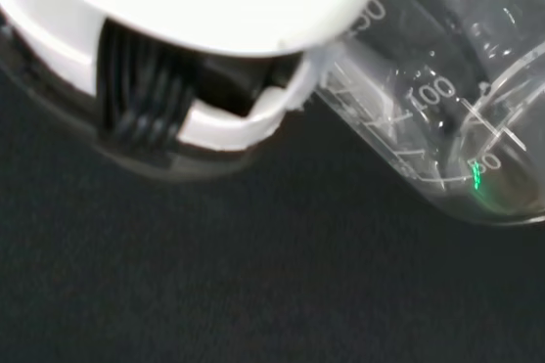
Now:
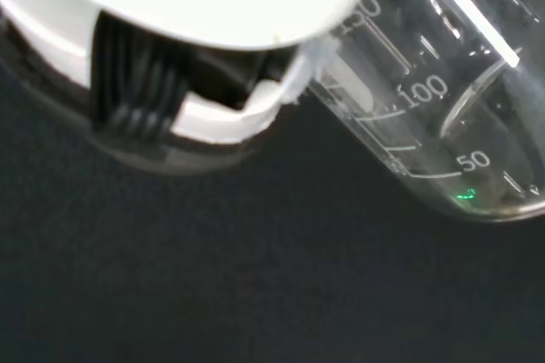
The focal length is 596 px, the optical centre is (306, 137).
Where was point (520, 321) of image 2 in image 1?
out of view
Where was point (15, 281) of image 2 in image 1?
[18, 337]
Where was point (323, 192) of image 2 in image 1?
[359, 256]
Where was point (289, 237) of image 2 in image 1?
[319, 308]
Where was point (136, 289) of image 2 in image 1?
[145, 357]
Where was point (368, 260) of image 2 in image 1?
[416, 344]
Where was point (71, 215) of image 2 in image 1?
[81, 267]
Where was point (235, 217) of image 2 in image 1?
[257, 280]
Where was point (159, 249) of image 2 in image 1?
[172, 313]
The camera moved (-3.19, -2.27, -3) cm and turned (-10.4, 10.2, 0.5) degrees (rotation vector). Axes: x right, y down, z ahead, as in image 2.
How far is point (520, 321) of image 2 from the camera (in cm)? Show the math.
Same point in image 1: out of view, so can't triangulate
Depth by eye ≈ 34.5 cm
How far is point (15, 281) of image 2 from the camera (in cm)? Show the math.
Same point in image 1: (18, 337)
Lens distortion: small
Without the rotation = (18, 337) rotated by (10.4, -10.2, -0.5) degrees = (-108, 240)
Parallax in x = -108 - 15 = -123 px
Pixels from centre = -108 - 306 = -414 px
Depth = (focal length · move right - pixels from centre · move ahead) / parallax = (596 · (-3.19) - (-414) · (-3)) / (-123) = (-1901.24 - 1242) / (-123) = -3143.24 / (-123) = 25.6 cm
